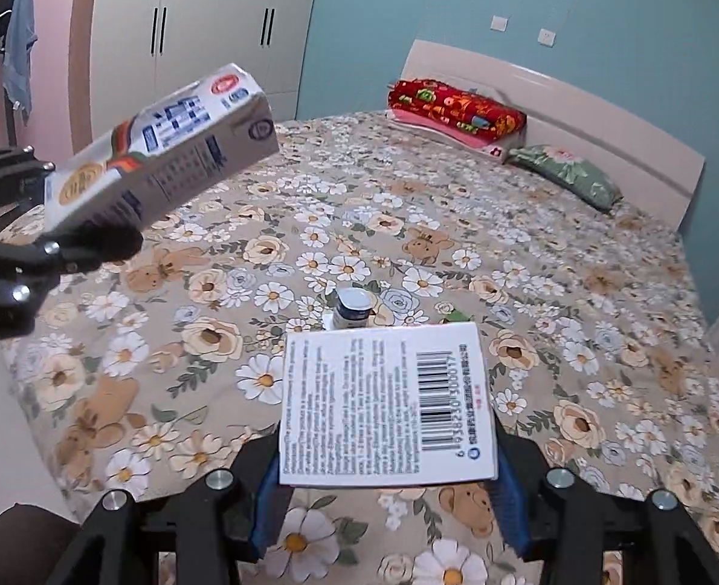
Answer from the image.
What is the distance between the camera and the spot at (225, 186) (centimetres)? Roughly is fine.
approx. 90 cm

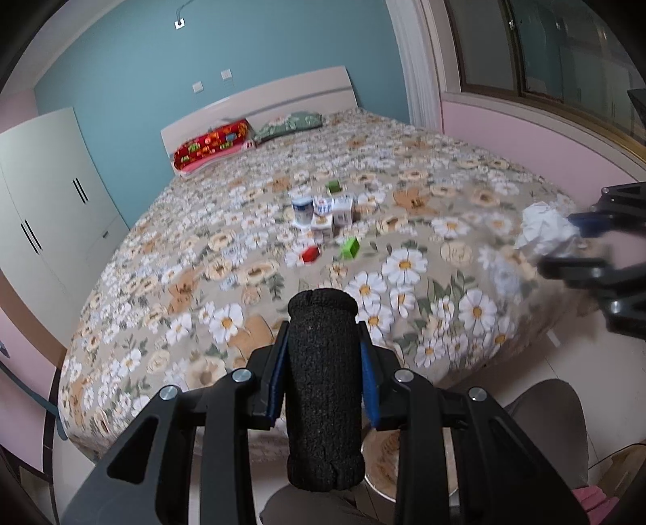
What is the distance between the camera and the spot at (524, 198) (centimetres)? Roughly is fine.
approx. 49 cm

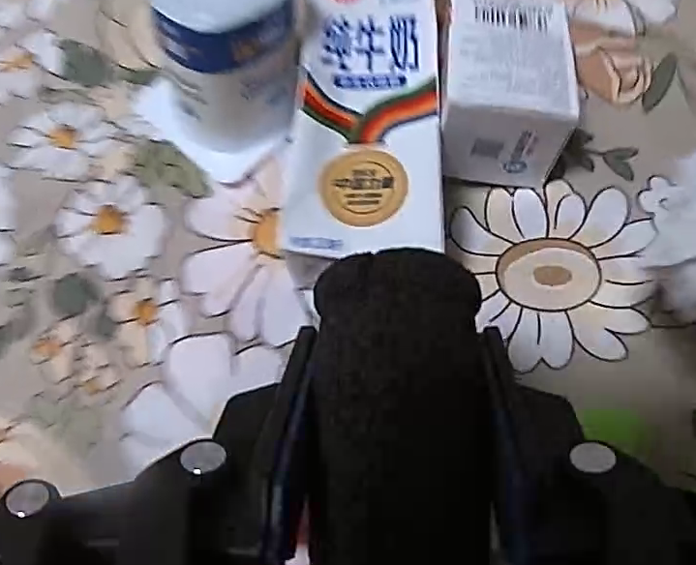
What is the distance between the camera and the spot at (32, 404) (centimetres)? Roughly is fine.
approx. 19 cm

